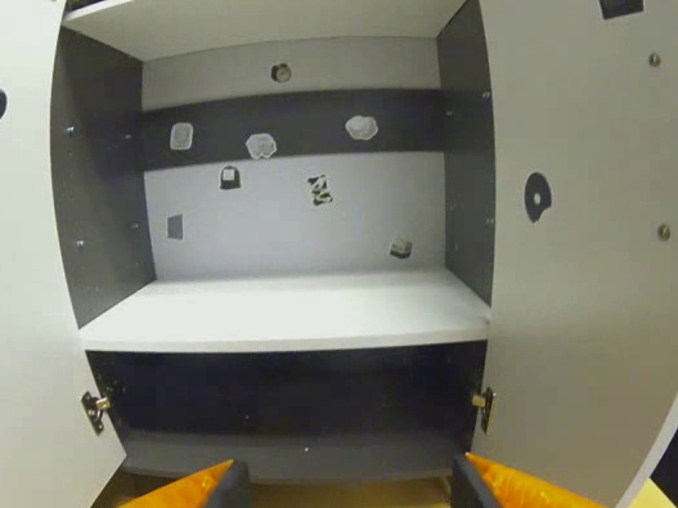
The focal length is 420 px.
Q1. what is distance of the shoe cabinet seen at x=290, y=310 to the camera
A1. Approximately 46.1 cm

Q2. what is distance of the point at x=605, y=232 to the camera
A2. Approximately 20.2 cm

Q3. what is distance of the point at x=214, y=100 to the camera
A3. Approximately 58.1 cm

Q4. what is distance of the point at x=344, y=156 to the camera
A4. Approximately 60.3 cm

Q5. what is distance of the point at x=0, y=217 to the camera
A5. Approximately 28.7 cm

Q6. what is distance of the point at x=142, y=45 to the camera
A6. Approximately 49.3 cm

